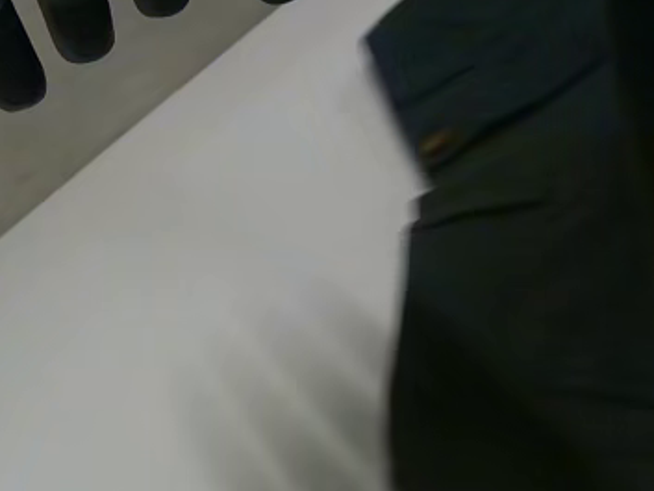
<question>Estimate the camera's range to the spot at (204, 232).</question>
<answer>It's 50.2 centimeters away.</answer>
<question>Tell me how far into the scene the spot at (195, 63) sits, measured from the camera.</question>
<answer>74.3 centimeters.</answer>
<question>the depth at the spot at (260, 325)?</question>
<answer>It's about 39.3 centimeters away.</answer>
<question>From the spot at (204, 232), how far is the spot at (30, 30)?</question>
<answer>Roughly 31.2 centimeters in a straight line.</answer>
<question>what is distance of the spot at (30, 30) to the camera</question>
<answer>About 66.3 centimeters.</answer>
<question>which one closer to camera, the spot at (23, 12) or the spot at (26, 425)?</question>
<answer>The spot at (26, 425), I think.</answer>
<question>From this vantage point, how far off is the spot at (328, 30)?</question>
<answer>62.3 centimeters.</answer>
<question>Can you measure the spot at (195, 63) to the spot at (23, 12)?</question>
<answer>About 16.9 centimeters, straight-line.</answer>
